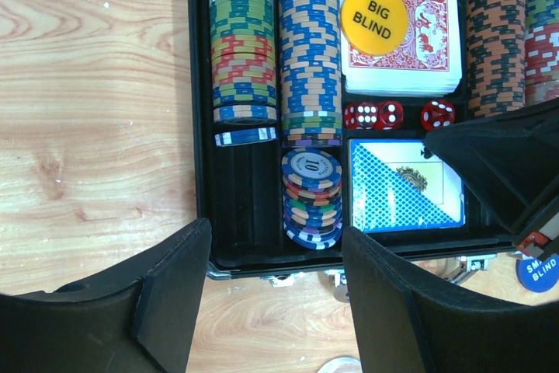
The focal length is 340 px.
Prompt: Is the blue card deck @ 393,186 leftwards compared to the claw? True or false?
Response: False

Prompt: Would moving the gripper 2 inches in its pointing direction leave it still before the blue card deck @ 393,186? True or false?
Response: True

